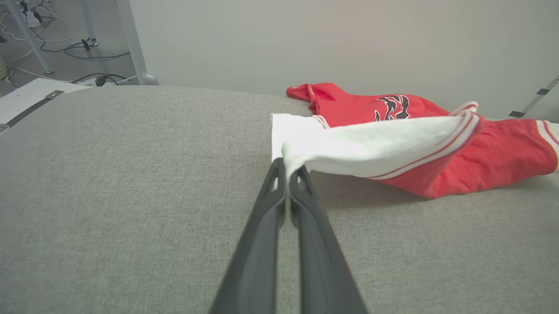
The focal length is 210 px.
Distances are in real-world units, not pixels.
Now find how far the spot at 139,270 is from the spot at 369,213. Roughly is fine. Tell me briefly. -> Around 19 centimeters.
Of the spot at 369,213 and the spot at 295,66, which lies nearer to the camera? Tell me briefly. -> The spot at 369,213 is in front.
In this picture, how far from the camera is the spot at 139,270? Roughly is fine. Tell me briefly. -> Estimated at 14 centimeters.
Report the depth value at the spot at 103,196. Roughly is fine. Tell me briefly. -> The depth is 18 centimeters.
From where the camera is, is the spot at 253,107 the more distant one compared to the spot at 436,196? True or false? -> true
The spot at 149,133 — depth? Roughly is fine. Tell me briefly. -> Close to 24 centimeters.
How much distance lies between the spot at 149,133 and the spot at 436,196, point to point? Roughly is fine. Tell me briefly. -> About 32 centimeters.
